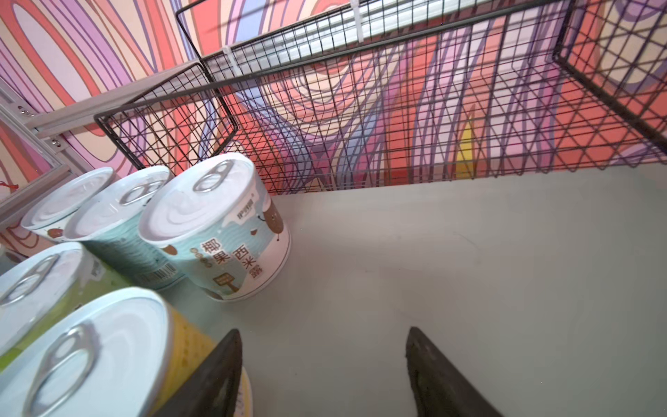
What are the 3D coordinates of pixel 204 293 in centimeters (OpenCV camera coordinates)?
(-8.3, 5.8, 16.9)

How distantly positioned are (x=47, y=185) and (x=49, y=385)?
58.8 centimetres

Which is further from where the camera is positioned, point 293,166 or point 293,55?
point 293,166

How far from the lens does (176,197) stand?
0.493 feet

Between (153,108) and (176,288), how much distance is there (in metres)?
0.352

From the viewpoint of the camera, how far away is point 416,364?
0.085 metres

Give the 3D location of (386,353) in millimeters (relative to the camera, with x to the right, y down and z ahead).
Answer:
(32, 65, 111)

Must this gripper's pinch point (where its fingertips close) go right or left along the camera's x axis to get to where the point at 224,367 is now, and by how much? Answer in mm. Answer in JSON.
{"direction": "left", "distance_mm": 30}

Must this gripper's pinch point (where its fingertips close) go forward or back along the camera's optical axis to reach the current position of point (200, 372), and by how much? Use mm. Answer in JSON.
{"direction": "back", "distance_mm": 23}

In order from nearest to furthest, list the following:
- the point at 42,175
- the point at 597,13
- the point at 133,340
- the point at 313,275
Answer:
the point at 133,340 < the point at 313,275 < the point at 597,13 < the point at 42,175

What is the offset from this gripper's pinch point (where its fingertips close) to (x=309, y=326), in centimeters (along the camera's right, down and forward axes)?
(-0.5, 1.1, 3.6)

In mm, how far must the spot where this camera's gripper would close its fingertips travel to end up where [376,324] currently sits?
41

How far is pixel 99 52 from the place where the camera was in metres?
0.353

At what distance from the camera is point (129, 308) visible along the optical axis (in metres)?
0.094

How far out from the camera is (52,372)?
0.275ft

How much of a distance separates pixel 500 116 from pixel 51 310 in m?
0.433

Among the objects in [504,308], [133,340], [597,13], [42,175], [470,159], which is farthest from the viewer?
[42,175]

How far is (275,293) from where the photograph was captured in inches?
5.98

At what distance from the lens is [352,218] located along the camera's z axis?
0.177 m

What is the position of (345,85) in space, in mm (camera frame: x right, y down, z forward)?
(35, -155, 314)

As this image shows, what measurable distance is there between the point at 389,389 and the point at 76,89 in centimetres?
60.0

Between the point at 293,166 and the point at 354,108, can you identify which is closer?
the point at 354,108

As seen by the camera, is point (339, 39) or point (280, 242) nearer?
point (280, 242)

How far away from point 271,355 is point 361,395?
0.050 m

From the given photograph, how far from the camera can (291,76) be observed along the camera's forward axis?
1.048ft

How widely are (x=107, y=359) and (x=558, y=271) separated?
7.58 inches

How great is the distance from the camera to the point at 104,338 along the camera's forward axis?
0.287ft
